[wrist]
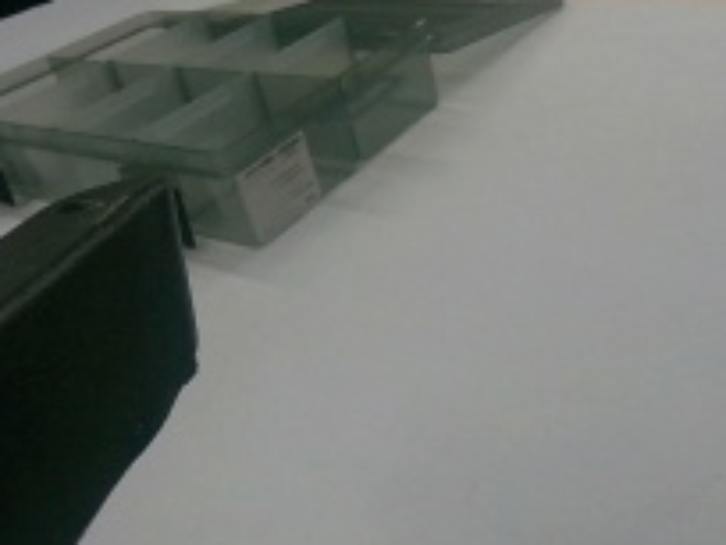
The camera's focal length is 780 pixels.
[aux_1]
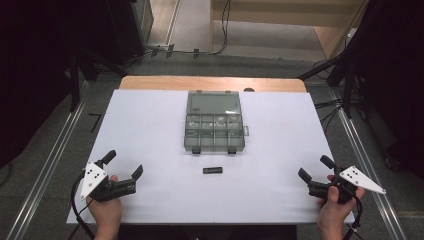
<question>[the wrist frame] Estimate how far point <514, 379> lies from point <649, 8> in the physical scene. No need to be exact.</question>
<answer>~29 cm</answer>
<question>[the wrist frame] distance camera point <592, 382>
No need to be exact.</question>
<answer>~20 cm</answer>
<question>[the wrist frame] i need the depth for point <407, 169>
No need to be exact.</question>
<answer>~32 cm</answer>
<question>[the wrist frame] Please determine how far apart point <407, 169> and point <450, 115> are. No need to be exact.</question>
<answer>~5 cm</answer>
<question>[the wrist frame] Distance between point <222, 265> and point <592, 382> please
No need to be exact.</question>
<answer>~15 cm</answer>
